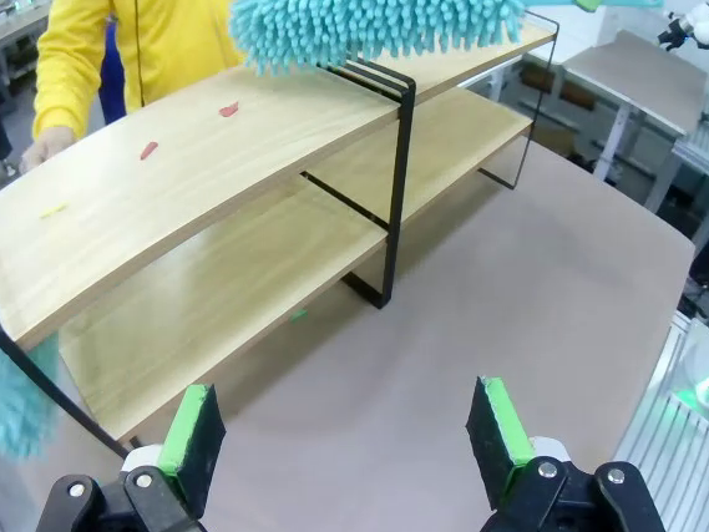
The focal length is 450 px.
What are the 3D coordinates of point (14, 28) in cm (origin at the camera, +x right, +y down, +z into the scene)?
(-230.0, -167.0, 215.4)

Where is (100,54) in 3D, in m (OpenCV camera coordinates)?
(-0.438, -0.375, 0.643)

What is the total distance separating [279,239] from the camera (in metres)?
0.61

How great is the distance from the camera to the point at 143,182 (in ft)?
1.21

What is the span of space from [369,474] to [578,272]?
59.4 cm

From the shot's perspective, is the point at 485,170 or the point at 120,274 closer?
the point at 120,274

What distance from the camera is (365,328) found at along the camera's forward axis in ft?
2.33

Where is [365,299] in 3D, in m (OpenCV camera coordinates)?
(0.019, 0.056, 0.754)

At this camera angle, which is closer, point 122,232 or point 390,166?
point 122,232

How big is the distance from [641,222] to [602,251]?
20.4 cm

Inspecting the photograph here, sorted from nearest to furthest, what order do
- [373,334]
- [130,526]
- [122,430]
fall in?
1. [130,526]
2. [122,430]
3. [373,334]

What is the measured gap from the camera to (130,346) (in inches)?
18.29

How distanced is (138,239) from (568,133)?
6.574 ft

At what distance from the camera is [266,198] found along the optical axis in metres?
0.67

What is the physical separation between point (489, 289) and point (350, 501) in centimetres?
45.1

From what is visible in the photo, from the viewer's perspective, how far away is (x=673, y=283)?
835 mm

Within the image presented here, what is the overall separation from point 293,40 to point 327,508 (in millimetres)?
538

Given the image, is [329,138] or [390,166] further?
[390,166]

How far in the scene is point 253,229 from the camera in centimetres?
61.6

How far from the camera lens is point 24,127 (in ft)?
8.25

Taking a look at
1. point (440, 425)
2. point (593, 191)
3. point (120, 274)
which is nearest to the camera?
point (120, 274)

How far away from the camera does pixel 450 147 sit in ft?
2.69

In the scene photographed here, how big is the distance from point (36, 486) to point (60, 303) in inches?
16.28
